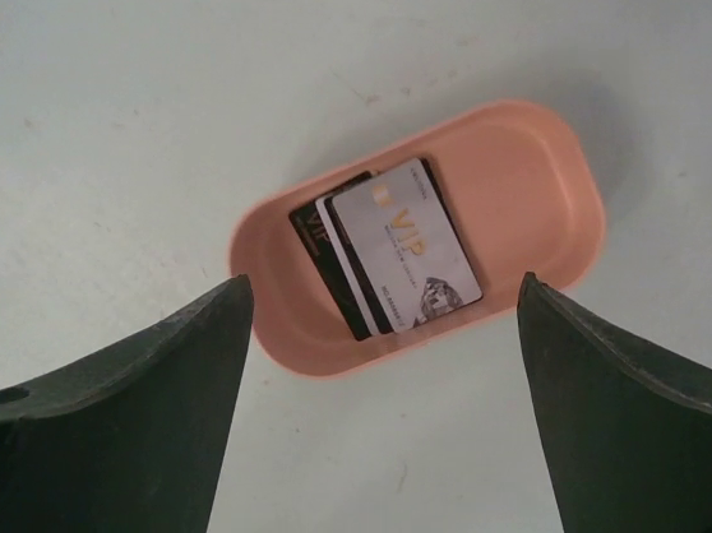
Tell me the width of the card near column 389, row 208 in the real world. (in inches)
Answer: 2.2 inches
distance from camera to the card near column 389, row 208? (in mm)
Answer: 308 millimetres
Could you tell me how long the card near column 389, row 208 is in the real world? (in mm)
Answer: 86 millimetres
